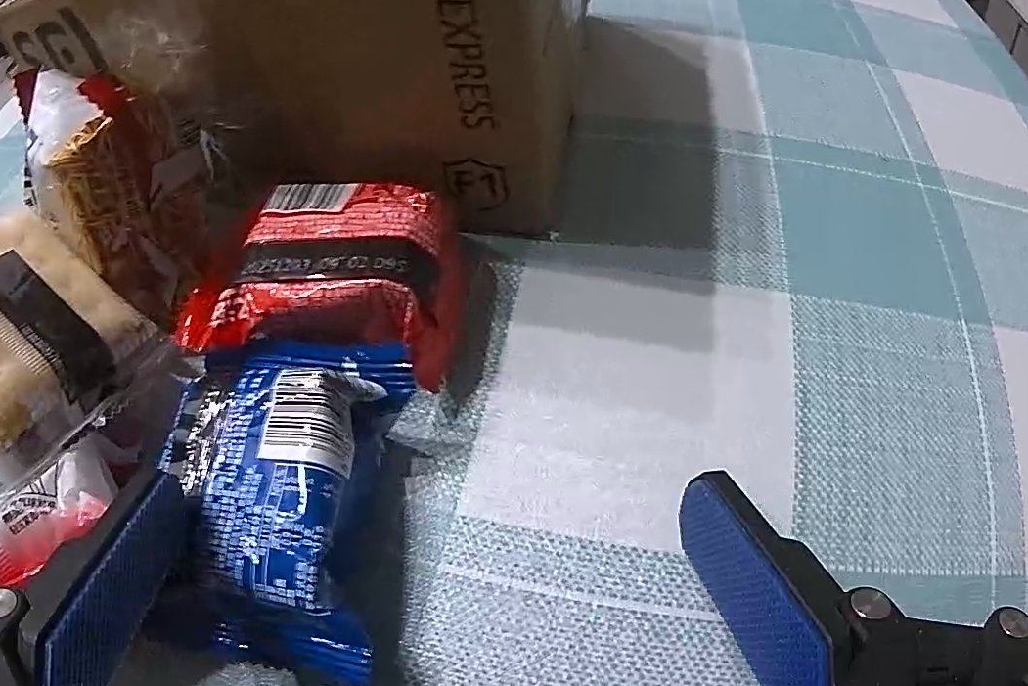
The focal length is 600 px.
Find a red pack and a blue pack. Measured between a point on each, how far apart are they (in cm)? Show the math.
Red pack: at (358, 263), depth: about 15.3 cm
Blue pack: at (271, 453), depth: about 12.5 cm
Gap across the image: about 4.6 cm
Depth gap = 15.3 - 12.5 = 2.8 cm
Total distance = sqrt(gap across the image^2 + depth gap^2) = sqrt(4.6^2 + 2.8^2) = 5.4 cm
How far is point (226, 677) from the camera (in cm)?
12.3
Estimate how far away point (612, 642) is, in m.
0.12
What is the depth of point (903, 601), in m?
0.10
